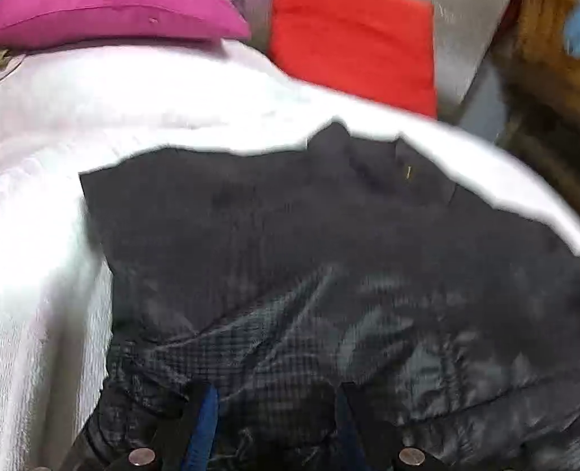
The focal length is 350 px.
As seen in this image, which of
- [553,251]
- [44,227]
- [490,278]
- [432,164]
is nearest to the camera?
[44,227]

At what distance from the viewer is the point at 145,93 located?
1.237 feet

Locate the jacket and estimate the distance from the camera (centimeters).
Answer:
(331, 265), 20.1 centimeters

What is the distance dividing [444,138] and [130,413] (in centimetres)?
63.4

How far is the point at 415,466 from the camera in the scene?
0.064 m

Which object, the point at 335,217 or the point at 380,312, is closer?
the point at 380,312

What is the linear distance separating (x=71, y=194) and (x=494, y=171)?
0.617 metres

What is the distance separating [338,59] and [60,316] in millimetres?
675

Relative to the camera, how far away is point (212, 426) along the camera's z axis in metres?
0.090

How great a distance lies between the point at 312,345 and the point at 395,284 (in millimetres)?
79

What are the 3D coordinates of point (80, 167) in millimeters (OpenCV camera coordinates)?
(-187, -70, 273)

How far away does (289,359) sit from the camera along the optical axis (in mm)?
151

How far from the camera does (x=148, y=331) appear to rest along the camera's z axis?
137mm

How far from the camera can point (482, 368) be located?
0.174m

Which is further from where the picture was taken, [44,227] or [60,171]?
[60,171]

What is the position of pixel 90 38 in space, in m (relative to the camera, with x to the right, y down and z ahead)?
(-0.262, -0.287, 0.367)

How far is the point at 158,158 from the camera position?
0.244 meters

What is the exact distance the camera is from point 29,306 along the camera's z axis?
0.153m
